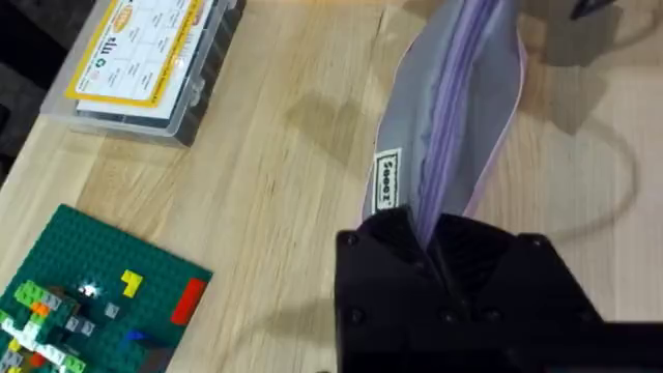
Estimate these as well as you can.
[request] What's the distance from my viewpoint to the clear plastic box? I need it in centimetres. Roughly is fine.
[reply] 32
